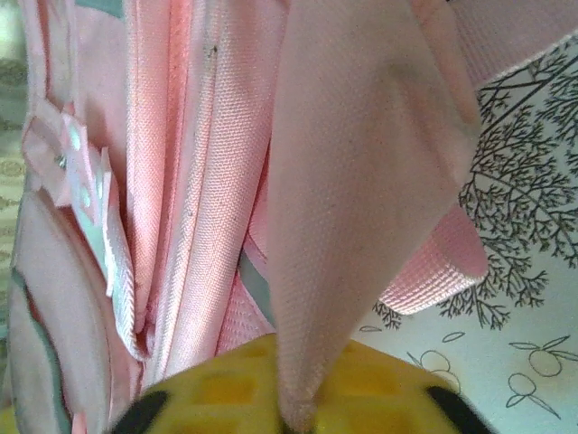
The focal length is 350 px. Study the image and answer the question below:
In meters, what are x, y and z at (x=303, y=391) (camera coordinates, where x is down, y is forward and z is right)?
(0.032, 0.065, 0.002)

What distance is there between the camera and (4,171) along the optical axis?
0.42 metres

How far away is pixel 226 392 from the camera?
72mm

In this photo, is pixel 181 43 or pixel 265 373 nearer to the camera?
pixel 265 373

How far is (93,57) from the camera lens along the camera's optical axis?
171 millimetres

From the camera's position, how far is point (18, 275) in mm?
286

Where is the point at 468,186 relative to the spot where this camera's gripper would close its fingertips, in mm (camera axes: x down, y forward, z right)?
(-44, 6, 49)

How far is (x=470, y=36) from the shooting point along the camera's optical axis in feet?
0.28

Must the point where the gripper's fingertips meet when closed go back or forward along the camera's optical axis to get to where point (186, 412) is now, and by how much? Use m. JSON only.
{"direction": "back", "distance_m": 0.035}

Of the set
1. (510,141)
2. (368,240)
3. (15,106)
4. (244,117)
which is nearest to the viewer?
(368,240)

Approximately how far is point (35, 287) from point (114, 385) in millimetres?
132

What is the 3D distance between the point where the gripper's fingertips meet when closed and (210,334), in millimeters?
64

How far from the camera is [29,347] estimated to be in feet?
0.90

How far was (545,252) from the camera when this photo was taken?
8.6 cm

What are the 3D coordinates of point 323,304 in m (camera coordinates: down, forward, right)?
(0.017, 0.068, 0.006)

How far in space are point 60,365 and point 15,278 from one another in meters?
0.11

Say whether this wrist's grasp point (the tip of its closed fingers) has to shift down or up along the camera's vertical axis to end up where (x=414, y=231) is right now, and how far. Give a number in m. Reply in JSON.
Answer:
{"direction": "up", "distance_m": 0.032}

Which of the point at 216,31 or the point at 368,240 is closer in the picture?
the point at 368,240

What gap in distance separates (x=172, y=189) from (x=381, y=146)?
10.1 centimetres

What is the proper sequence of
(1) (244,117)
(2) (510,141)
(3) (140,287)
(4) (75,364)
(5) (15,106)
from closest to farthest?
(2) (510,141), (1) (244,117), (3) (140,287), (4) (75,364), (5) (15,106)

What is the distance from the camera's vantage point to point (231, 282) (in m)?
0.14

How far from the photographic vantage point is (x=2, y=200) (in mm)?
460

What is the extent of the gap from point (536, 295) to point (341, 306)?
5.6 cm

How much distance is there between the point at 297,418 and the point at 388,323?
0.220 feet

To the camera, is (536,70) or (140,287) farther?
(140,287)

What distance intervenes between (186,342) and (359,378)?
0.315 ft

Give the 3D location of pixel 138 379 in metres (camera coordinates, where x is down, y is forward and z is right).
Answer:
(0.083, 0.179, -0.078)
